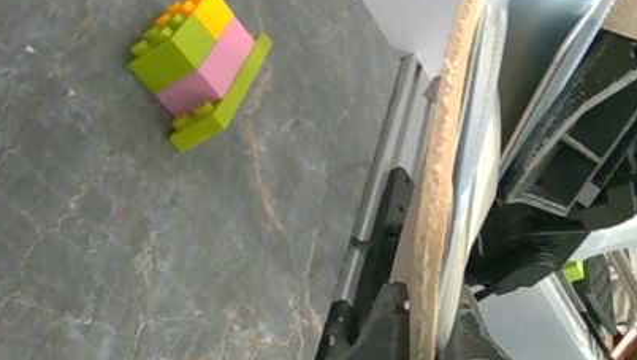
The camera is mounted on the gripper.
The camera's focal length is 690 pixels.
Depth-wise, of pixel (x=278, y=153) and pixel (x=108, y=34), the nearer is pixel (x=108, y=34).
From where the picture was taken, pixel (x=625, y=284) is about 1342 mm away.
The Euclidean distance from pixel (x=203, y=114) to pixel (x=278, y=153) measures 97 mm.
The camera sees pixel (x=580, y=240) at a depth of 428 mm.
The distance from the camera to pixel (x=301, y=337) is 400 mm.
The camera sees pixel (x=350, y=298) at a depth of 460 mm.
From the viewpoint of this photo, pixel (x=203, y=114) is 365 mm away.
